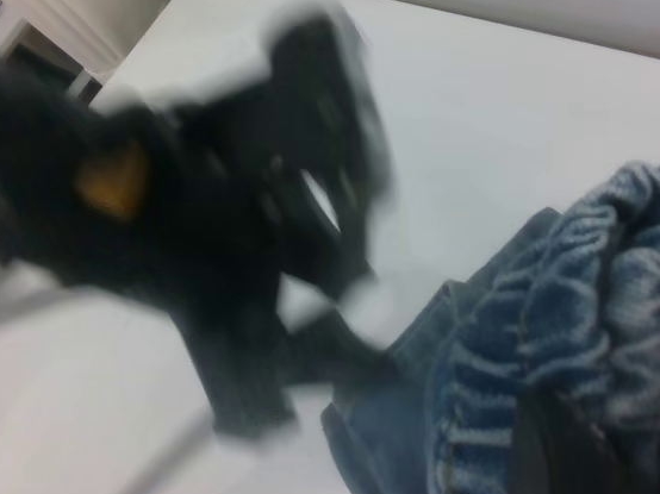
Estimate depth: the spot at column 415, row 137. Answer in cm. Number only.
Answer:
49.8
is the spot at column 139, row 325 closer than 100 centimetres to the camera
Answer:
Yes.
How far from the spot at column 474, row 35 is the spot at column 51, row 308, in cm? Number only.
Answer:
42.1
please estimate depth for the spot at column 197, row 66
Answer in cm. Number only.
Answer:
71.1
From this vantage point, how far off is the spot at column 548, row 95, in cm? Number only.
Answer:
45.3
how far the spot at column 415, row 137 from the spot at column 197, row 66
Answer in cm. Number only.
Answer:
30.2
Report the depth value at the spot at column 474, row 35. Answer in cm. Number only.
Answer:
51.3
What's the distance from my viewpoint to the spot at column 291, row 466, in cm? Number only.
Answer:
42.4
